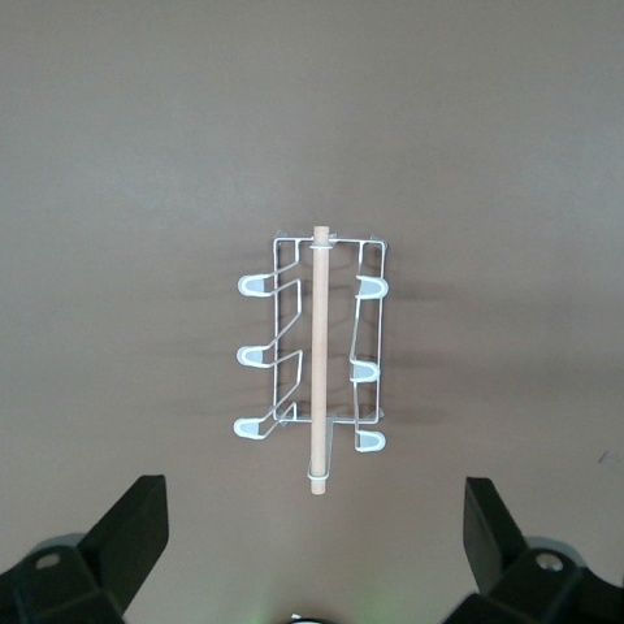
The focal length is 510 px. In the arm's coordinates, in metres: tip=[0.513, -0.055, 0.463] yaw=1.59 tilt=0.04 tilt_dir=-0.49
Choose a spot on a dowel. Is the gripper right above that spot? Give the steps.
Dowel: pixel (321, 233)
Where the gripper would land: (346, 321)
Error right in the picture ≈ -0.016 m
Error up in the picture ≈ 0.101 m
Picture right, in the arm's axes = (cos(yaw), sin(yaw)) = (cos(1.59), sin(1.59)) = (-0.019, 1.000)
Picture up, in the arm's axes = (-sin(yaw), cos(yaw)) = (-1.000, -0.019)
Move = error right × picture right + error up × picture up = -0.016 × (-0.019, 1.000) + 0.101 × (-1.000, -0.019) = (-0.101, -0.018) m
New position = tip + move = (0.513, -0.055) + (-0.101, -0.018) = (0.412, -0.073) m
Length of the move = √((-0.101)² + (-0.018)²) = 0.103 m
Lined up (within 0.02 m)? 0.103 ≥ 0.02, so no
